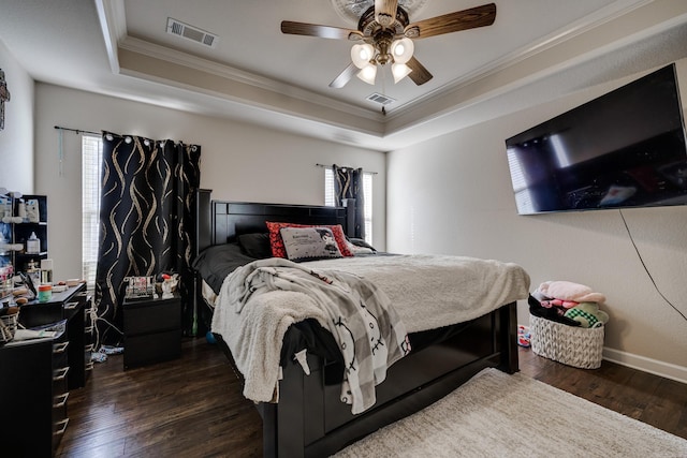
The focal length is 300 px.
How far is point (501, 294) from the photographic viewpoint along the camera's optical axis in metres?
2.11

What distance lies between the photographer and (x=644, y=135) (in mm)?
2059

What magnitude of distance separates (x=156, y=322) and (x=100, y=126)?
1922 millimetres

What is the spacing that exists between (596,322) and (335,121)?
319 cm

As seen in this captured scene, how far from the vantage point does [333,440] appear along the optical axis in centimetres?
141

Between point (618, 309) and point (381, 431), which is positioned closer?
point (381, 431)

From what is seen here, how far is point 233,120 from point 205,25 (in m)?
1.29

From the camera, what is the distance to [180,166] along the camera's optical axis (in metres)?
3.09

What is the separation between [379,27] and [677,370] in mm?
3268

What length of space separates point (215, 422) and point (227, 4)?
267 centimetres

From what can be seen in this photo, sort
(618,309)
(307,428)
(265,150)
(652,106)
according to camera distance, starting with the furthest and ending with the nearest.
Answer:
(265,150) → (618,309) → (652,106) → (307,428)

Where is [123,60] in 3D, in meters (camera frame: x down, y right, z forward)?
(-1.36, -1.77, 2.44)

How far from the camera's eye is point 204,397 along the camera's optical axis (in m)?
2.00

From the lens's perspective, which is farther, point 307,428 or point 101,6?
point 101,6

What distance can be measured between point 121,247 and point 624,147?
423 centimetres

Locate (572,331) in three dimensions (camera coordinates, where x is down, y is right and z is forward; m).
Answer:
(0.84, 1.86, 2.45)

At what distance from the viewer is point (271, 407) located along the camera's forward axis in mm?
1223

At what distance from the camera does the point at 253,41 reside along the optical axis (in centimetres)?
246

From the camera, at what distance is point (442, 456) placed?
58.4 inches

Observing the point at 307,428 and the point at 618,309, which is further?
the point at 618,309

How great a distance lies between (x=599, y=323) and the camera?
245cm

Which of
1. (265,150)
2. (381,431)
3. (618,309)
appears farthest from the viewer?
(265,150)

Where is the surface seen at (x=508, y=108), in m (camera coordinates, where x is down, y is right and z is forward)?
(-1.26, 1.73, 3.16)
